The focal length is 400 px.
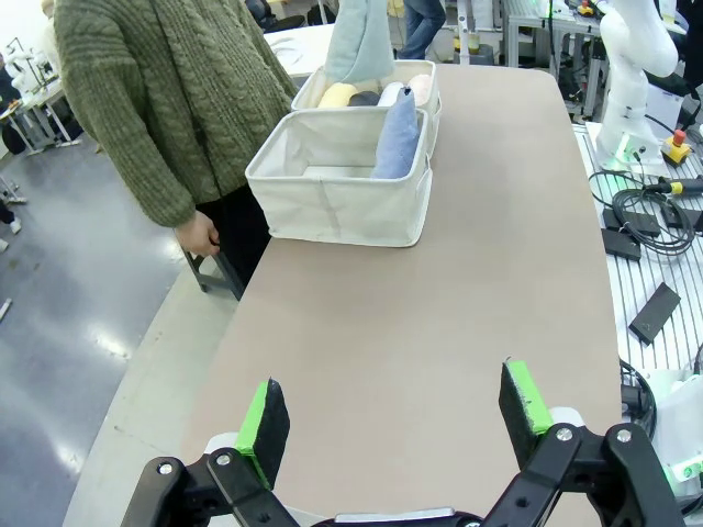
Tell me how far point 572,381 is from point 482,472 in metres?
0.174

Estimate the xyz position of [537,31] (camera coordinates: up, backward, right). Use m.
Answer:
(1.844, -2.467, 1.457)

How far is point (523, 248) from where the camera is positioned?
613 mm

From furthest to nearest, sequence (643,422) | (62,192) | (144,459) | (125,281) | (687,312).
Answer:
(62,192)
(125,281)
(144,459)
(687,312)
(643,422)

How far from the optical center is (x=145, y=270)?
203.2 cm

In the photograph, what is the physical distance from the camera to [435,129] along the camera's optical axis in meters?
0.811

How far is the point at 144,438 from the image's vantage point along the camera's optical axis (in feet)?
4.570

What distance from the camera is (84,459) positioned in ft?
4.428

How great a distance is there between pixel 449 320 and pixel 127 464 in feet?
4.903

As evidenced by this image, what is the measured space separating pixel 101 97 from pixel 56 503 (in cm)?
177.6

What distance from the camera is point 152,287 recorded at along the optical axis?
1.945 m

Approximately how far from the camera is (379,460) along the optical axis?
0.454 metres

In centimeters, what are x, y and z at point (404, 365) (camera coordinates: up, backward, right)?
(-13.1, -52.9, 7.5)

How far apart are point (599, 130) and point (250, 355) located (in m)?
1.143

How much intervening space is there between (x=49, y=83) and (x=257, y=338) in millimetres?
4676

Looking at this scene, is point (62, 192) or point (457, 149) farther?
point (62, 192)

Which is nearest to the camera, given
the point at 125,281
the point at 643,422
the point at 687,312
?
the point at 643,422

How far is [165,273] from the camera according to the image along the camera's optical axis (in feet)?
6.513

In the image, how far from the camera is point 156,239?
218.5cm

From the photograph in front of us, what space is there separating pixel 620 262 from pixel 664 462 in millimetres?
437

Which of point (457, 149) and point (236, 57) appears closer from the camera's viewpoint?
point (236, 57)

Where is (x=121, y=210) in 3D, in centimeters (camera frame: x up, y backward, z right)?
(41.3, -247.9, -161.3)

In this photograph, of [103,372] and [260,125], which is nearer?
[260,125]
